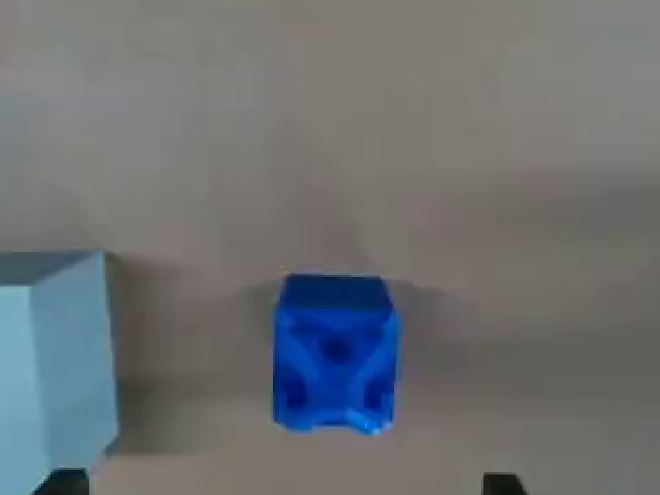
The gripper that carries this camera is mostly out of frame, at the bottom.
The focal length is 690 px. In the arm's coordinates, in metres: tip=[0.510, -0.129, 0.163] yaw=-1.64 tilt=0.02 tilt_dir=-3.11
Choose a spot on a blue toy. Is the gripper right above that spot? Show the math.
Blue toy: pixel (334, 352)
Where the gripper would land: (306, 369)
Error right in the picture ≈ 0.011 m
Error up in the picture ≈ 0.005 m
Picture right, in the arm's axes = (cos(yaw), sin(yaw)) = (cos(-1.64), sin(-1.64)) = (-0.069, -0.998)
Picture up, in the arm's axes = (-sin(yaw), cos(yaw)) = (0.998, -0.069)
Move = error right × picture right + error up × picture up = 0.011 × (-0.069, -0.998) + 0.005 × (0.998, -0.069) = (0.004, -0.011) m
Target = tip + move = (0.510, -0.129) + (0.004, -0.011) = (0.514, -0.140) m
Distance to move = √(0.004² + (-0.011)²) = 0.012 m
Lined up (within 0.02 m)? 0.012 < 0.02, so yes
